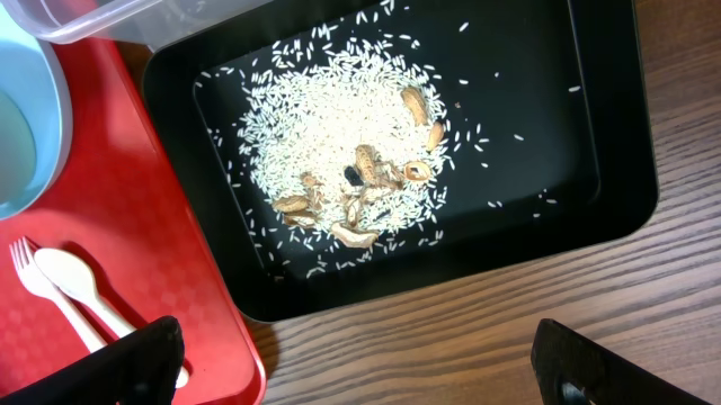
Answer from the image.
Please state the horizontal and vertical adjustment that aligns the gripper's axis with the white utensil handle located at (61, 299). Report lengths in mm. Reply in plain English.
Aligning the claw with the white utensil handle located at (61, 299) in the gripper frame takes 248mm to the left and 129mm down.

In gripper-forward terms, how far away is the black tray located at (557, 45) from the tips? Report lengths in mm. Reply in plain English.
The remaining forward travel before the fingers are even with the black tray located at (557, 45) is 171mm.

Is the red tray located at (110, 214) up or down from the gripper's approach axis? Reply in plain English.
In the tool frame, the vertical direction toward the red tray located at (110, 214) is down.

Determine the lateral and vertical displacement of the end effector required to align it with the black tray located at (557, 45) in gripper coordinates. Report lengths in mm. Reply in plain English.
To center the black tray located at (557, 45) on the tool axis, the gripper moves 122mm to the right and 66mm up.

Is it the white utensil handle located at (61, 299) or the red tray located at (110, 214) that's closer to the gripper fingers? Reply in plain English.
Of the white utensil handle located at (61, 299) and the red tray located at (110, 214), the one the claw is nearest to is the red tray.

